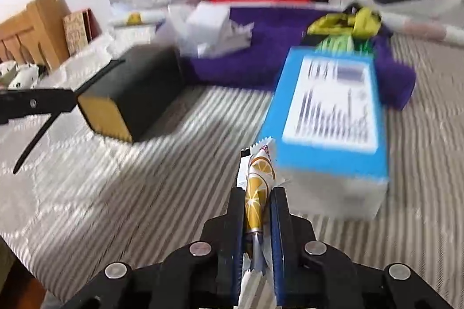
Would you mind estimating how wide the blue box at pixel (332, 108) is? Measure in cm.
Somewhere near 9.1 cm.
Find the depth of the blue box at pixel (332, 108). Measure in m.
I'd estimate 0.200 m.
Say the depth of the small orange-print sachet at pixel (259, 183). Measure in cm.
It's about 11.9 cm away.
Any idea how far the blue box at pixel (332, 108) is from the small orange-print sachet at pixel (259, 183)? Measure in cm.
It's about 10.5 cm.
